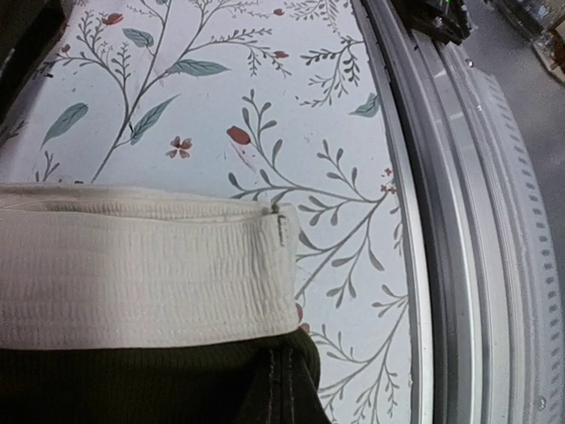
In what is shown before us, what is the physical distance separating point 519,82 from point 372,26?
223 mm

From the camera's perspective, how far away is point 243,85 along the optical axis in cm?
13.6

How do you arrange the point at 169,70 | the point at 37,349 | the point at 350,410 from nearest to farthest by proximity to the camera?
1. the point at 37,349
2. the point at 350,410
3. the point at 169,70

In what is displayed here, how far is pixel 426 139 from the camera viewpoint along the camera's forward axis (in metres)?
0.165

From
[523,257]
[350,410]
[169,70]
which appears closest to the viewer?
[350,410]

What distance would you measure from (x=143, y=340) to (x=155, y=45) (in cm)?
13.6

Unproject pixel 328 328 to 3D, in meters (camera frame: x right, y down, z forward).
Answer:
(0.019, 0.046, 0.108)

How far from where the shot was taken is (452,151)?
0.164 meters

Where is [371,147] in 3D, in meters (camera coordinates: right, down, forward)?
(0.046, -0.030, 0.144)

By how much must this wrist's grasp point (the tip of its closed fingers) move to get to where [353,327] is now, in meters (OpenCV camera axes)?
(0.029, -0.005, 0.017)

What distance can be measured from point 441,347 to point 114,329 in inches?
6.06

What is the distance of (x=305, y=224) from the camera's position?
0.120 metres

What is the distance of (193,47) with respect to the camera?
13.6 cm

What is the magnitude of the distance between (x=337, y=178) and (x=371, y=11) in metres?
0.171

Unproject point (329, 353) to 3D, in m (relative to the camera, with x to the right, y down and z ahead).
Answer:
(0.019, 0.055, 0.105)

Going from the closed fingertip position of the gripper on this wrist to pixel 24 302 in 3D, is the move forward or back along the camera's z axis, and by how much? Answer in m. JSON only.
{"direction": "back", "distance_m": 0.023}

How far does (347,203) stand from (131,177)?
9.0 cm

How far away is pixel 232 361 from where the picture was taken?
0.087 m

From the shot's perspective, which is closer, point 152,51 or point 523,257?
point 152,51

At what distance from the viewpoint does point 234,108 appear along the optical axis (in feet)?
0.425

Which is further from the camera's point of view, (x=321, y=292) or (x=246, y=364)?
(x=321, y=292)

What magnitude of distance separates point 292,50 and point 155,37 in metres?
0.076

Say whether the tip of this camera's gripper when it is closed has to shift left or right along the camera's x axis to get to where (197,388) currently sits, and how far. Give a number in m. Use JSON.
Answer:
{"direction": "left", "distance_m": 0.027}

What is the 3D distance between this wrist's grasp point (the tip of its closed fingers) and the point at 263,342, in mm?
11

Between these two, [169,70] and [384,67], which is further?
[384,67]

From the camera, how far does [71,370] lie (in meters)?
0.071

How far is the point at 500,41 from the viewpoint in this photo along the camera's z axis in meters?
0.296
